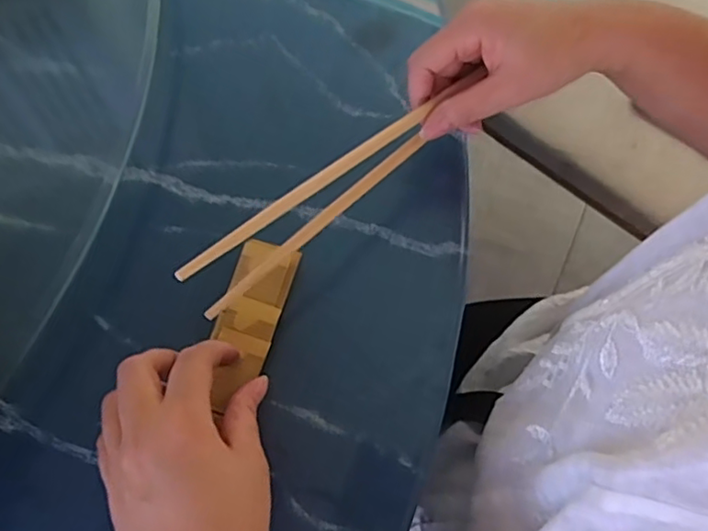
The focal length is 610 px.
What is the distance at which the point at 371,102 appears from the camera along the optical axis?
431 mm

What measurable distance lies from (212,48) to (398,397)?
0.285 meters

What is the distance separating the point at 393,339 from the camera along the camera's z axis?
0.369m

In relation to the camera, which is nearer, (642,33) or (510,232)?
(642,33)

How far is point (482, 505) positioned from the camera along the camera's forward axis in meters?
0.352

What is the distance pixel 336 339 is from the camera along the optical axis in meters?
0.369

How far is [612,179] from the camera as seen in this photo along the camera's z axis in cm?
76.4

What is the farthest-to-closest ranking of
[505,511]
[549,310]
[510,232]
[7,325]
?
[510,232] → [549,310] → [7,325] → [505,511]

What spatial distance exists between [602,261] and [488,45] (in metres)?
0.991

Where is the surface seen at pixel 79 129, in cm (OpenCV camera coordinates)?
(-24.5, -12.1, 54.6)

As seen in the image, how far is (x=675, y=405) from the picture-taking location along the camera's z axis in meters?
0.241

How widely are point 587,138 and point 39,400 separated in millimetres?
659

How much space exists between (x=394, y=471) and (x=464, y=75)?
0.784ft

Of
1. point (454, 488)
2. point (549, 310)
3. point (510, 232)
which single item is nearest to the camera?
point (454, 488)

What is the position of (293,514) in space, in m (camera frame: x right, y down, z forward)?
(-0.033, 0.135, 0.331)

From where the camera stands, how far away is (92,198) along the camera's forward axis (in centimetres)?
39.8

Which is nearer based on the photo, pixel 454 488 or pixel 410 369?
pixel 410 369

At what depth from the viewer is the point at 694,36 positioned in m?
0.341

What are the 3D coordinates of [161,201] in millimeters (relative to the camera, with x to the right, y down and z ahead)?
(-126, -42, 399)

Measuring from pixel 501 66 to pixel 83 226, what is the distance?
0.903ft

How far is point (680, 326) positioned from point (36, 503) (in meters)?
0.386

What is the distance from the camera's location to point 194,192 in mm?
402
